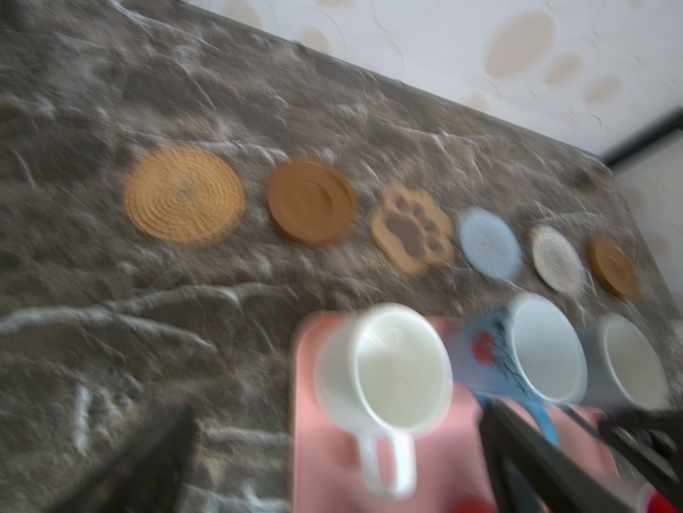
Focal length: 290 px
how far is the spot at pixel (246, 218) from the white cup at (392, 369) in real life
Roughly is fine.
~0.21m.

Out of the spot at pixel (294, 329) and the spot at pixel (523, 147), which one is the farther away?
The spot at pixel (523, 147).

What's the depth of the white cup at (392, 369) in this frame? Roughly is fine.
~0.29m.

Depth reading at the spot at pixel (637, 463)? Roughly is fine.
~0.25m.

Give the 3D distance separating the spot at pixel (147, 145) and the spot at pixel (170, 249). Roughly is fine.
~0.11m.

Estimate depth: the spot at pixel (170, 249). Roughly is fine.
~0.26m.

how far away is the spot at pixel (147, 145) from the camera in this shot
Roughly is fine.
~0.29m.

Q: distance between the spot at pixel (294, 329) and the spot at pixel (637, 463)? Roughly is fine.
~0.32m.

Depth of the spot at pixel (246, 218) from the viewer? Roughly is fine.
~0.30m.

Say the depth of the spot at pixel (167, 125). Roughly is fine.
~0.31m.

